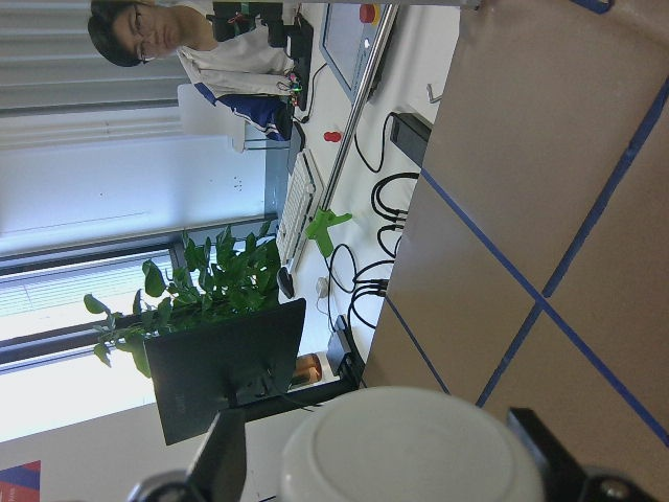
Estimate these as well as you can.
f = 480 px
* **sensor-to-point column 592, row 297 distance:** 0.42 m.
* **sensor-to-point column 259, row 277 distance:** 2.92 m.
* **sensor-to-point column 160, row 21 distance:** 1.29 m.
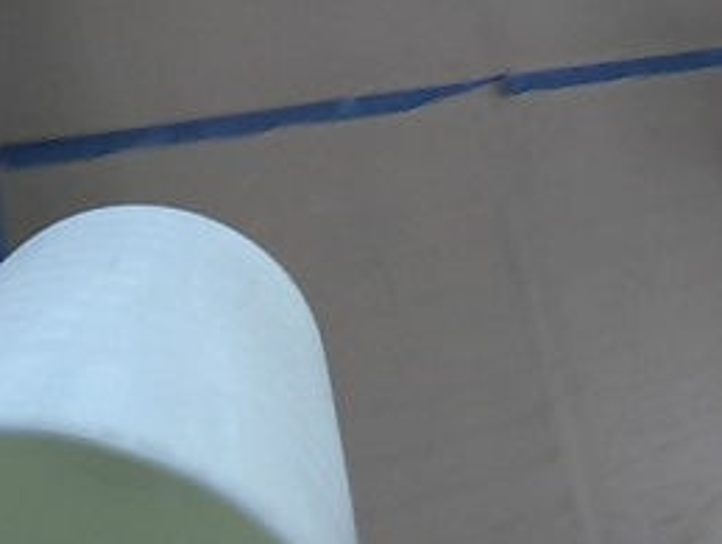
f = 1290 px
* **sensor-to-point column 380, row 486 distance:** 0.55 m.
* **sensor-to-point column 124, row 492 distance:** 0.21 m.
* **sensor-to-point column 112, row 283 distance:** 0.16 m.
